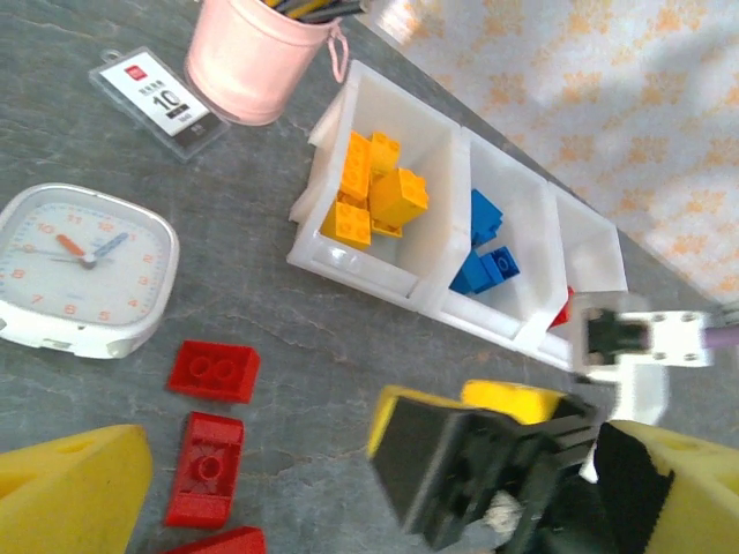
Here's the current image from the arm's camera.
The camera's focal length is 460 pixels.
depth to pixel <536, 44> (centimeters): 55.4
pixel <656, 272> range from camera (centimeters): 73.0
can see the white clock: True
